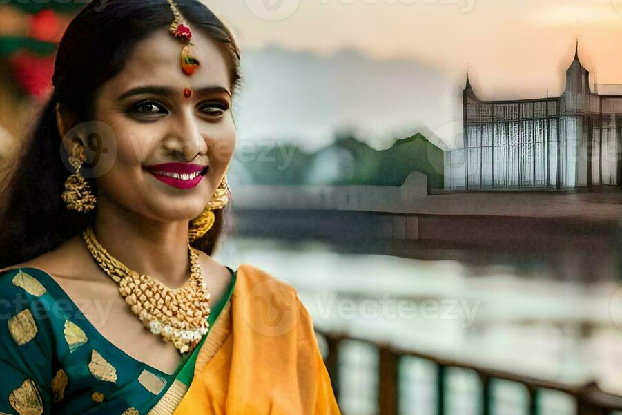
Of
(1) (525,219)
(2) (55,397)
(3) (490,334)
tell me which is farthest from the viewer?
(3) (490,334)

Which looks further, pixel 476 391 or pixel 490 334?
pixel 490 334

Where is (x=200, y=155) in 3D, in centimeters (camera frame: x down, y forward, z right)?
(-7, 102, -15)

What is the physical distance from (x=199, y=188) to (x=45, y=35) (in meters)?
2.08

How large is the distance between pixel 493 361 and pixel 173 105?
6.58ft

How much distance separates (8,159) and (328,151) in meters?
1.56

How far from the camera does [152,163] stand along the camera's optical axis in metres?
1.00

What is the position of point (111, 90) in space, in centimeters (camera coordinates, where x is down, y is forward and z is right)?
(-16, 99, -26)

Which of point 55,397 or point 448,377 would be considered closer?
point 55,397

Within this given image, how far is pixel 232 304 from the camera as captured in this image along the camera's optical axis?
3.78 ft

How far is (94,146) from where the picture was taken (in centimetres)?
103

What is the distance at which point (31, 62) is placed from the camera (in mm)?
3315

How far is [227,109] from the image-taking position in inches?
42.1

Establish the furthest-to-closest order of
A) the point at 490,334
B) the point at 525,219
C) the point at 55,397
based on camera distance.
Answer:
1. the point at 490,334
2. the point at 525,219
3. the point at 55,397

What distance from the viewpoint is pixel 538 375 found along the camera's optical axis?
7.94ft

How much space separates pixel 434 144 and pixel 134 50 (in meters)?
1.80

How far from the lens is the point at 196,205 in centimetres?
104

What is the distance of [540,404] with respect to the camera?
7.84ft

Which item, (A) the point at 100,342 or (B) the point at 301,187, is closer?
(A) the point at 100,342

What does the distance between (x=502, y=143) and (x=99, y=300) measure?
1758 millimetres

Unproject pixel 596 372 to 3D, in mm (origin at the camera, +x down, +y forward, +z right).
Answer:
(598, 2749, 1039)

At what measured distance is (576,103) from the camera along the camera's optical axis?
2443 millimetres

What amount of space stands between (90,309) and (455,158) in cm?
177
